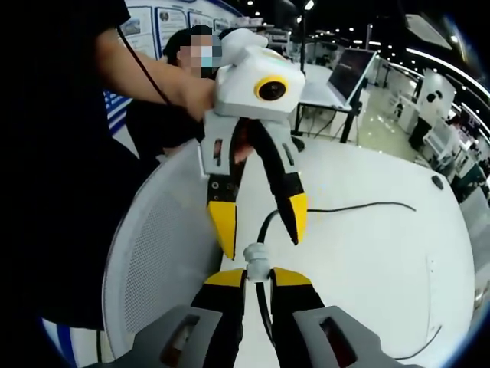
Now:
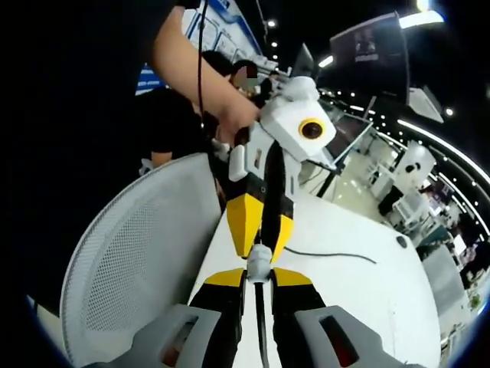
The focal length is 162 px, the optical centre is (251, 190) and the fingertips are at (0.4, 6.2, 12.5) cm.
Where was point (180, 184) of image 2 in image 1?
[180, 178]
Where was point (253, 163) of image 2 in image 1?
[212, 162]
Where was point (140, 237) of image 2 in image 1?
[158, 238]
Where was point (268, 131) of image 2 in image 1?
[223, 114]
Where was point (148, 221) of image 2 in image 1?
[160, 223]
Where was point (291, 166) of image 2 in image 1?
[278, 134]
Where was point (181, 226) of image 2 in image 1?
[195, 216]
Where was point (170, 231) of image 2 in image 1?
[186, 224]
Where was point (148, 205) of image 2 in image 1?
[154, 209]
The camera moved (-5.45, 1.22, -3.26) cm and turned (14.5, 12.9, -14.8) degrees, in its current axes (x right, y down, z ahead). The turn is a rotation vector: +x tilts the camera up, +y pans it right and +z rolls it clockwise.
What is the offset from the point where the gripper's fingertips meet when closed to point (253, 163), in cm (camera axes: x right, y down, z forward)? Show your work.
Match in image 1: (212, 162)
Lens distortion: small
Corrected for the turn = (212, 162) rotated by (-14.5, -12.9, 14.8) degrees = (176, 188)
Shift in x = 176 − 253 = -77 px
Pixels from centre = 176 − 251 = -75 px
Depth = (focal length × move right − pixels from centre × move ahead) ÷ shift = (162 × (-5.45) − (-75) × (-3.26)) ÷ (-77) = (-882.9 − 244.5) ÷ (-77) = -1127.4 ÷ (-77) = 14.6 cm
Right of the camera = (x − centre x) × depth ÷ focal length = (253 − 251) × 14.6 ÷ 162 = 0.2 cm
Down from the camera = (y − centre y) × depth ÷ focal length = (163 − 190) × 14.6 ÷ 162 = -2.4 cm
From the fingertips = (right, down, depth) − fingertips = (0.2, -2.4, 14.6) − (0.4, 6.2, 12.5) = (-0.2, -8.6, 2.1) cm
Between the fingers? no
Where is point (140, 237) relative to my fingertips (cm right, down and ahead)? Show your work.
Match in image 1: (158, 238)
Lens distortion: large, but it mostly cancels out here
Corrected for the turn = (158, 238) rotated by (-14.5, -12.9, 14.8) degrees = (67, 262)
Shift in x = 67 − 140 = -73 px
Pixels from centre = 67 − 251 = -184 px
Depth = (focal length × move right − pixels from centre × move ahead) ÷ shift = (162 × (-5.45) − (-184) × (-3.26)) ÷ (-73) = (-882.9 − 599.84) ÷ (-73) = -1482.74 ÷ (-73) = 20.3 cm
Right of the camera ≈ -17.5 cm
Down from the camera ≈ 7.4 cm
From the fingertips = (right, down, depth) − fingertips = (-17.5, 7.4, 20.3) − (0.4, 6.2, 12.5) = (-17.9, 1.2, 7.8) cm
Between the fingers? no
